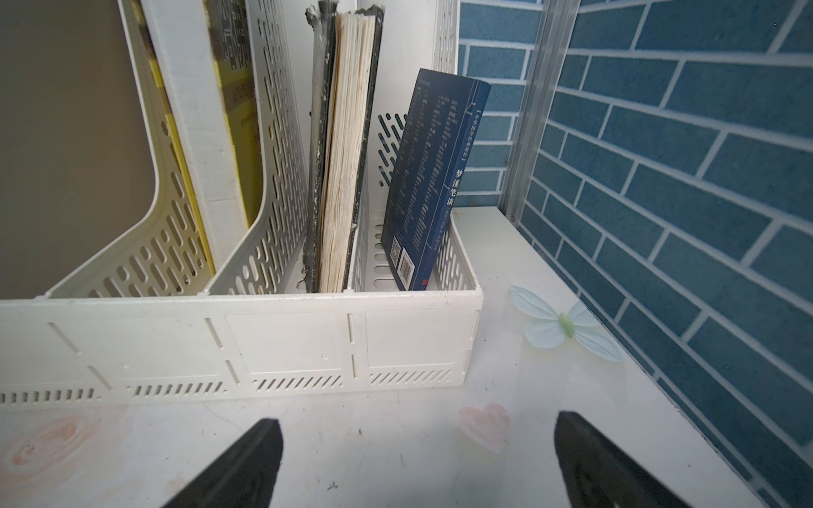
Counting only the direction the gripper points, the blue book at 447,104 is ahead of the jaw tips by 19 centimeters.
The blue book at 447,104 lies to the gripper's right.
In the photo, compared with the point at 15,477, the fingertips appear higher.
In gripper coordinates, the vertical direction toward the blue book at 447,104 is up.
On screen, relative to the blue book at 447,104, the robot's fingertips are lower.
